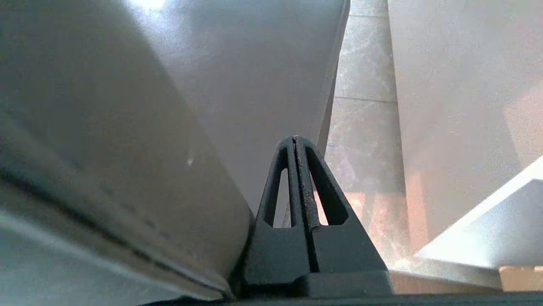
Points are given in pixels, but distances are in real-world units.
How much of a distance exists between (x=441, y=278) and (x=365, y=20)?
3.859 ft

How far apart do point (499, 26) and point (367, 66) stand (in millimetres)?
758

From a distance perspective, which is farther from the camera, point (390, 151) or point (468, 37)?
point (390, 151)

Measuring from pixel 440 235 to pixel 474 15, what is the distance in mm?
403

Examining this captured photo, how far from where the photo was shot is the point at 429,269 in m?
0.672

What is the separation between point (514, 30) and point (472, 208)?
25.5cm

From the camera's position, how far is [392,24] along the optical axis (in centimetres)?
121.8

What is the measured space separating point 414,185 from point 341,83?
1.839 ft

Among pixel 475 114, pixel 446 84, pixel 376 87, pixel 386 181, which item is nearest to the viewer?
pixel 475 114

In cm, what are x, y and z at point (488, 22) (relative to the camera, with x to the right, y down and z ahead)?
(34.9, -21.5, 44.0)

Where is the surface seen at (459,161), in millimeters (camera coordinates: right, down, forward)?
(318, 12, 463)

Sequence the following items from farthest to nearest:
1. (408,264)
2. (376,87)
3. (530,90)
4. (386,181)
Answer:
(376,87) > (386,181) > (408,264) > (530,90)

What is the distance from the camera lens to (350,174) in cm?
84.6

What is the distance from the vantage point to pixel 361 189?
0.813 m

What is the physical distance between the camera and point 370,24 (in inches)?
51.98

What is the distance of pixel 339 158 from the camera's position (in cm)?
88.4

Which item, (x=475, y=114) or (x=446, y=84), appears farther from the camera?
(x=446, y=84)

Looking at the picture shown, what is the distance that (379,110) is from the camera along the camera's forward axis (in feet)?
3.253

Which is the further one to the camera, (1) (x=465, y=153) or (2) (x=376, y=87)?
(2) (x=376, y=87)

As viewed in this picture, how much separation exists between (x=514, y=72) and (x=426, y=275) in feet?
1.676

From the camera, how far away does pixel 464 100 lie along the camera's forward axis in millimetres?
477

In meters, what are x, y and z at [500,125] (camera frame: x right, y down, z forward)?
(0.310, -0.040, 0.370)

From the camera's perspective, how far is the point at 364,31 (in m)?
1.287
